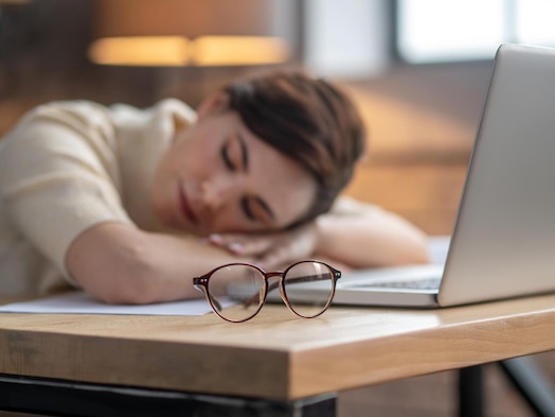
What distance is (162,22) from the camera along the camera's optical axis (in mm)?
2418

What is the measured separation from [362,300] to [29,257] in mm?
563

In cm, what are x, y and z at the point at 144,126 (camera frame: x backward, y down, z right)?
(-152, -12, -20)

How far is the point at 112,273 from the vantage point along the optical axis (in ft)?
3.37

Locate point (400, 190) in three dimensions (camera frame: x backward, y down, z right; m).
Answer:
(-2.47, -0.04, 0.30)

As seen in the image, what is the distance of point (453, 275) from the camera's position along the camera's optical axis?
0.90 metres

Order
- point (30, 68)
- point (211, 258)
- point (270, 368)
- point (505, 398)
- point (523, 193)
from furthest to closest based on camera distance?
point (30, 68), point (505, 398), point (211, 258), point (523, 193), point (270, 368)

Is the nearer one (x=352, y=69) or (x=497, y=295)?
(x=497, y=295)

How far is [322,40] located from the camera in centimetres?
272

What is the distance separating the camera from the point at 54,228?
1.11 metres

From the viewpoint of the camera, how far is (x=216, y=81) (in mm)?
2791

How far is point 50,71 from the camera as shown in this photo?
3.09m

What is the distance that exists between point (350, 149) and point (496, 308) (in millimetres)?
508

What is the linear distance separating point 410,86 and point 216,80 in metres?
0.58

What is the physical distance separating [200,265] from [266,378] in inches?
20.0

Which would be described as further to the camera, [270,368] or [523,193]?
[523,193]

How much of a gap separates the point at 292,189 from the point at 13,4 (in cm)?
204

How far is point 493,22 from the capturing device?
98.9 inches

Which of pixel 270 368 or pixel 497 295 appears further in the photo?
pixel 497 295

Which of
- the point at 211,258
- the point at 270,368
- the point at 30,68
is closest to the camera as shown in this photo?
the point at 270,368

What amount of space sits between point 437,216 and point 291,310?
163 cm

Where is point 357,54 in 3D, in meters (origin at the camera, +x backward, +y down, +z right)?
(-2.71, -0.41, 0.21)

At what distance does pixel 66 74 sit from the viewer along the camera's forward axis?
3.08 meters
